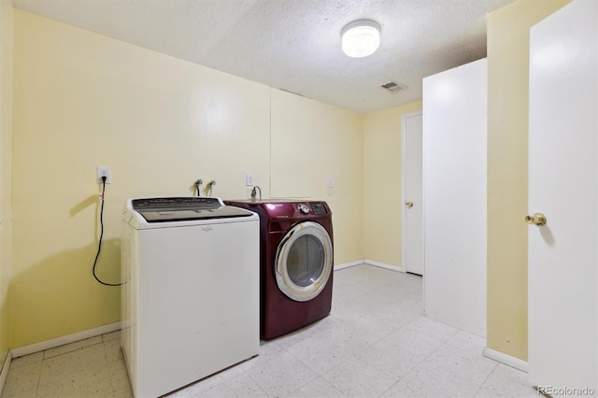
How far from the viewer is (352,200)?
141 inches

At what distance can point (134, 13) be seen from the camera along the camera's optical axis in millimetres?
1633

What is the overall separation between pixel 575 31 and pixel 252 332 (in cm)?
212

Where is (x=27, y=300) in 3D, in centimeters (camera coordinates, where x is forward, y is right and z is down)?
(165, -165, 62)

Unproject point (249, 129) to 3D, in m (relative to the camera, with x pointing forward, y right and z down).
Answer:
(2.60, -0.48, -0.67)

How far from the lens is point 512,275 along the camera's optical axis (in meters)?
1.52

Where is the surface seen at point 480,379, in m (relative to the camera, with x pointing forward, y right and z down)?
(1.41, 0.94, 0.94)

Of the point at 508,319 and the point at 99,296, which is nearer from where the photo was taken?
the point at 508,319

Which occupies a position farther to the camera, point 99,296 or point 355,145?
point 355,145

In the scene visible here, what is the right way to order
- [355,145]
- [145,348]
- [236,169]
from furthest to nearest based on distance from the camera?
[355,145] > [236,169] > [145,348]

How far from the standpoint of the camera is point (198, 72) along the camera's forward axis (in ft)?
7.46

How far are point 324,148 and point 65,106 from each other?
7.79 ft

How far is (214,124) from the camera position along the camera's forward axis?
2.37 metres

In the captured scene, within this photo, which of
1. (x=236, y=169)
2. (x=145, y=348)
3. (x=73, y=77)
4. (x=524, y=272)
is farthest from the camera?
(x=236, y=169)

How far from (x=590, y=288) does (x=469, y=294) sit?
2.82 feet

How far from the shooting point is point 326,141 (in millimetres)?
3297

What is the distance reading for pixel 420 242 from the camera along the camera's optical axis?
3139mm

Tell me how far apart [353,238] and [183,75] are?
104 inches

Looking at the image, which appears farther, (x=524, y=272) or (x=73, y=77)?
(x=73, y=77)

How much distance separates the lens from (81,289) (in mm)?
1819

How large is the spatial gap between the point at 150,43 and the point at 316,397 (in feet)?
8.05

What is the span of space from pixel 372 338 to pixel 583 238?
1.24 m

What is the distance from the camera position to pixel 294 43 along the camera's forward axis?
194 centimetres
